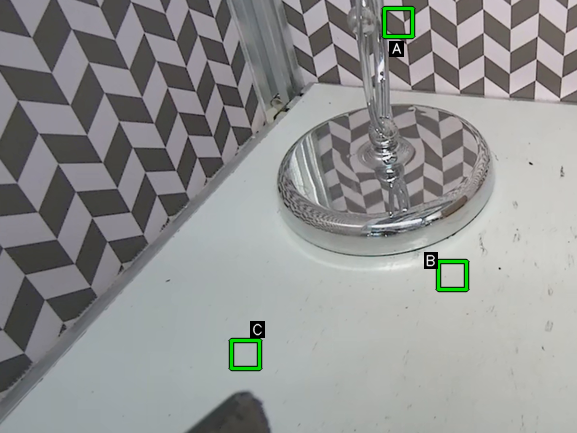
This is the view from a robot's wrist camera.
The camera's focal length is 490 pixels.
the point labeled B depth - 30.5cm.
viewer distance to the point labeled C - 30.5cm.
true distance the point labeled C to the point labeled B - 12.7cm.
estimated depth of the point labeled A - 47.1cm.
